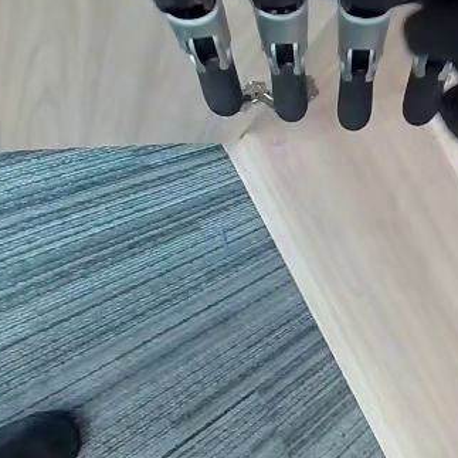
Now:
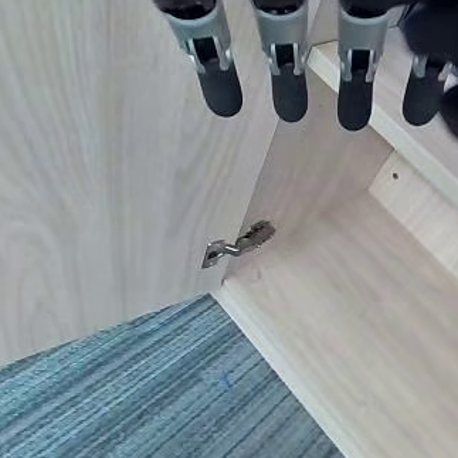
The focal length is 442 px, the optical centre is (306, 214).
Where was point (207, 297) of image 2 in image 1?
[219, 148]
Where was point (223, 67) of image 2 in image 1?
on the gripper
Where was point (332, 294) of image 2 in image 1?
[351, 181]
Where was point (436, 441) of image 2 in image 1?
[413, 344]
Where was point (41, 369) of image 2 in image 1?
[29, 170]
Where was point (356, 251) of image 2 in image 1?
[385, 145]
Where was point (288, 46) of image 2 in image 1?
on the gripper
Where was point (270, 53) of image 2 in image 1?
on the gripper
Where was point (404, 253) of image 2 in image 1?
[431, 161]
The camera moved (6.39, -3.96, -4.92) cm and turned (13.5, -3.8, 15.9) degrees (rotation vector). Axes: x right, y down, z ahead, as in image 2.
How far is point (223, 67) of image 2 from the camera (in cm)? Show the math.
In image 1: it moves with the camera, so can't triangulate
Estimated depth ≈ 14.8 cm
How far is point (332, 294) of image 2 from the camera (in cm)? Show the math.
In image 1: (351, 181)
Lens distortion: small
Corrected for the turn = (351, 181) rotated by (-13.5, 3.8, -15.9) degrees = (385, 269)
Disparity in x = 385 - 332 = 53 px
Pixels from centre = 385 - 306 = 79 px
Depth = (focal length × move right - pixels from centre × move ahead) / disparity = (442 × 6.39 - 79 × (-4.92)) / 53 = (2824.38 - (-388.68)) / 53 = 3213.06 / 53 = 60.6 cm
